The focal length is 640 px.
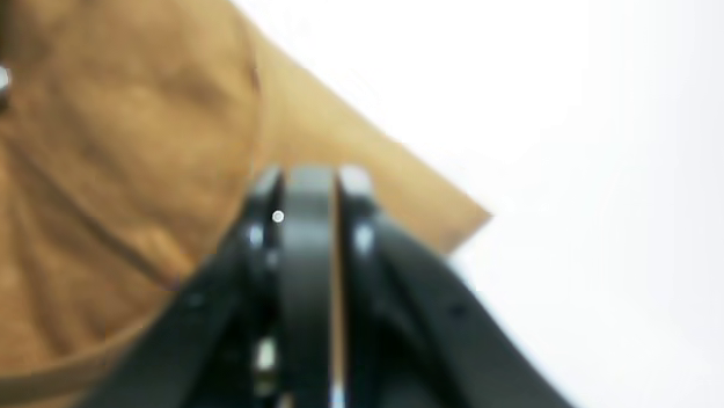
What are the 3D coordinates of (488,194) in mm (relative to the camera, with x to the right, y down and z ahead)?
(50, -3, 257)

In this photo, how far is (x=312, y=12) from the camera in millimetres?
260

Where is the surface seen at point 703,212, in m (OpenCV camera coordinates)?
(0.138, 0.004, 0.265)

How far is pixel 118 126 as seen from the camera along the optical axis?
0.707ft

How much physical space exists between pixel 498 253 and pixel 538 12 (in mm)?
99

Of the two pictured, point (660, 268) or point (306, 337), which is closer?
point (306, 337)

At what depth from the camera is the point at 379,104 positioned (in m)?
0.258

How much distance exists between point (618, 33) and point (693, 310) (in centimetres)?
11.6

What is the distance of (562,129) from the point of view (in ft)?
0.865

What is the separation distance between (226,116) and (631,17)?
0.172 meters

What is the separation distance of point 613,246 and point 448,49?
0.103 metres

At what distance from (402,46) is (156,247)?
0.125 m

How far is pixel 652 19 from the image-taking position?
273mm

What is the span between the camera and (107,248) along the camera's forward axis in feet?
0.710

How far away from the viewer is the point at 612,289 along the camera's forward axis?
0.844ft

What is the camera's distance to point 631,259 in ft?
0.851

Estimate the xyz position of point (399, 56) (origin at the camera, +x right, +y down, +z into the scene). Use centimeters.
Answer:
(1.4, -5.8, 26.1)

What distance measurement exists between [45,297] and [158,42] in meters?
0.097

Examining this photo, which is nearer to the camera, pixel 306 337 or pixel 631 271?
pixel 306 337

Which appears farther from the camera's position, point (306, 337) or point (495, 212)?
point (495, 212)

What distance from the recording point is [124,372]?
0.071 meters
